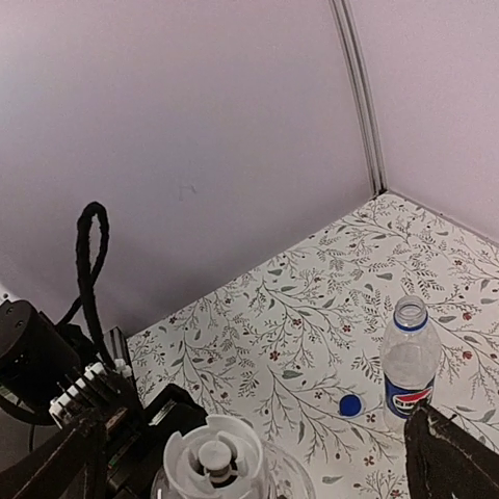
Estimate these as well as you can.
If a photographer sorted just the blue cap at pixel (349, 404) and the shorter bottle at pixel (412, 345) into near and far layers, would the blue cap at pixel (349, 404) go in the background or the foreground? the background
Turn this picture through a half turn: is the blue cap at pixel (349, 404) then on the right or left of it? left
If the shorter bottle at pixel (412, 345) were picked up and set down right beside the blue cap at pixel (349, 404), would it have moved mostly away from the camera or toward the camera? away from the camera
